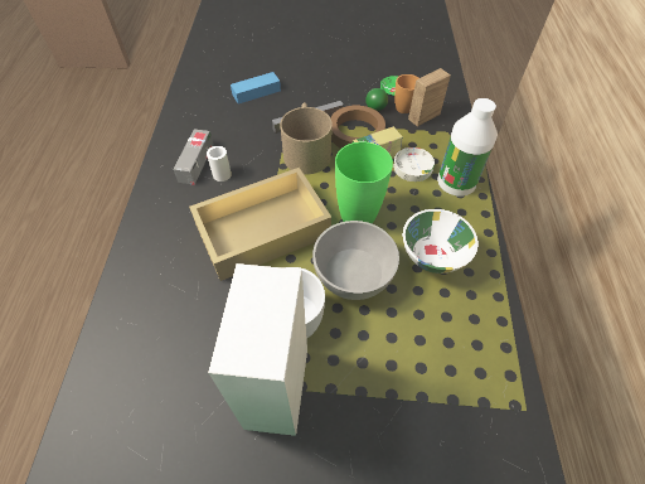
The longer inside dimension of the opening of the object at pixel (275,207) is 166 mm.
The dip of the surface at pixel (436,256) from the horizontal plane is 0 degrees.
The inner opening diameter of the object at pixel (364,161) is 78 mm.
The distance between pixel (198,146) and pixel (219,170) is 65 mm.
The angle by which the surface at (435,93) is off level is 90 degrees.
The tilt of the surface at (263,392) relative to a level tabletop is 90 degrees.
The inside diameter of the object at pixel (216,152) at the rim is 24 mm.
